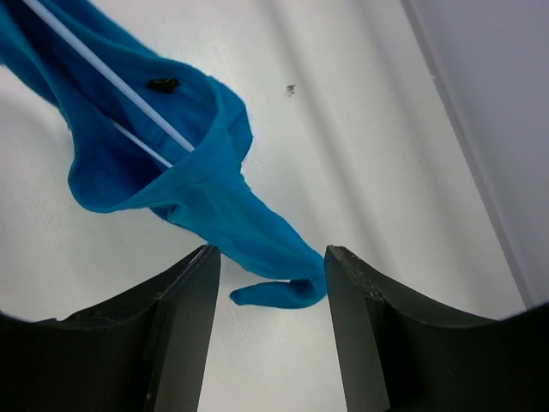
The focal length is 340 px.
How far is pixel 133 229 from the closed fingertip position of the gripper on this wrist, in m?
0.324

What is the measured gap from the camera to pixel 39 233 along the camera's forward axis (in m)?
0.394

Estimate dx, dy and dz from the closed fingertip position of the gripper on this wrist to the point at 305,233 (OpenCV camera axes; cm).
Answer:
(4.9, 2.1, 33.7)

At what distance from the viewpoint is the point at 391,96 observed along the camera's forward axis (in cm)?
54.9

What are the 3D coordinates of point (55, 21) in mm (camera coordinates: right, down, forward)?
(-108, -91, 166)

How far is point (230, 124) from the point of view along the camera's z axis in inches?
17.47

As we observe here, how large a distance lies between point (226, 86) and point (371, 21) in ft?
0.915

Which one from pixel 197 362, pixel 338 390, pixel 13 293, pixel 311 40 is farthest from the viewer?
pixel 311 40

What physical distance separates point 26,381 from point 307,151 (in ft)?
1.562

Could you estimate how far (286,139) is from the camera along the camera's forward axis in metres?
0.491

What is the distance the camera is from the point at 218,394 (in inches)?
17.02

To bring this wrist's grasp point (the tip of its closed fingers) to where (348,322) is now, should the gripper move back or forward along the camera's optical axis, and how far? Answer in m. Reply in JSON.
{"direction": "back", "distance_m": 0.044}

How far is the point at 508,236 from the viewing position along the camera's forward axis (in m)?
0.593

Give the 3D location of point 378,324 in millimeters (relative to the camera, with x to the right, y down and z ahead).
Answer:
(24, 27, 76)

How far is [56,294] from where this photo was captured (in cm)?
39.3

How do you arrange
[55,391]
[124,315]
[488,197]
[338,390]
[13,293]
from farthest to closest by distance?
[488,197] → [338,390] → [13,293] → [124,315] → [55,391]

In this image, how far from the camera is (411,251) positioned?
0.532 meters

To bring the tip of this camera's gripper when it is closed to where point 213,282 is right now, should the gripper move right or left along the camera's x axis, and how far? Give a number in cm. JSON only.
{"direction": "left", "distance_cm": 2.4}

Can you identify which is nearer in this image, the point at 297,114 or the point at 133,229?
the point at 133,229

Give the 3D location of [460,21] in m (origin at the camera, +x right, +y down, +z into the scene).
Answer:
(0.301, -0.292, 0.533)

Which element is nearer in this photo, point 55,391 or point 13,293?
point 55,391

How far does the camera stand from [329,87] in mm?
519

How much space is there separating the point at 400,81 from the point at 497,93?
148 millimetres

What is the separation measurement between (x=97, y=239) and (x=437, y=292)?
0.504 metres

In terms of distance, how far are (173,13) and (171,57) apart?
0.066 metres

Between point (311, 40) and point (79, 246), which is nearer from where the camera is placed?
point (79, 246)

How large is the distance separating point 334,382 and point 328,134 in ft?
1.181
